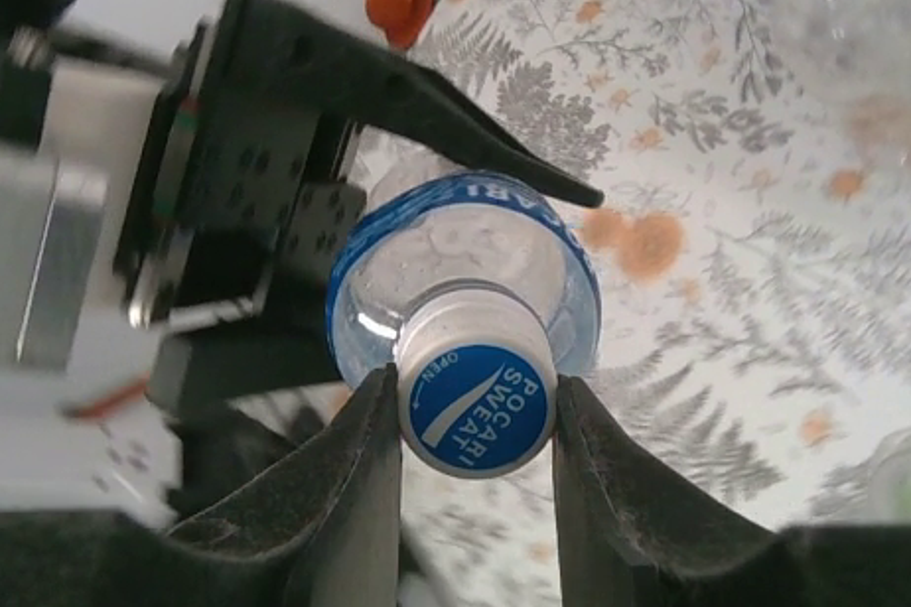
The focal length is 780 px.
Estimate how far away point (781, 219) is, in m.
0.43
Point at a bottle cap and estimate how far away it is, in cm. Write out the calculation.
Position in the image: (478, 379)
Endpoints: (399, 389), (556, 376)
Size in pixels = √((556 − 399)² + (389 − 376)²) = 158 px
Actual size ≈ 2.7 cm
Distance from the camera = focal length × actual size ÷ size in pixels = 780 × 2.7 ÷ 158 = 13.3 cm
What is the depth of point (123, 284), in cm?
20.2
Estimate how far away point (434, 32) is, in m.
0.72
